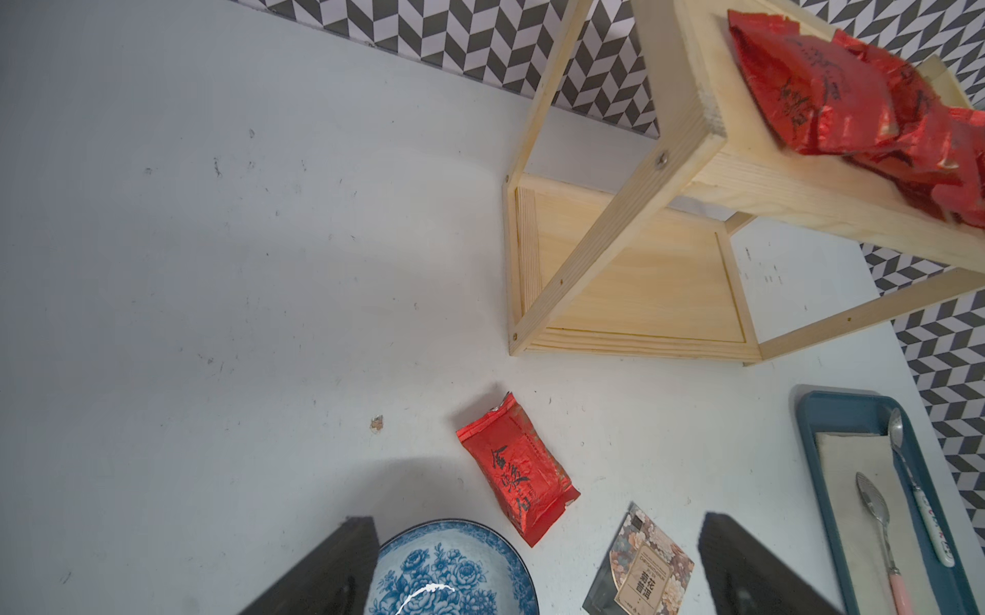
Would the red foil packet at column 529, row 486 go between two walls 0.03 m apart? No.
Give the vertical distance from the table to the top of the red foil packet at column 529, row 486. Measured up from the table, the highest point of the red foil packet at column 529, row 486 is at 0.025 m.
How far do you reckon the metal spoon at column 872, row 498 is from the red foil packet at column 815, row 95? distance from the metal spoon at column 872, row 498 to the red foil packet at column 815, row 95 is roughly 0.471 m
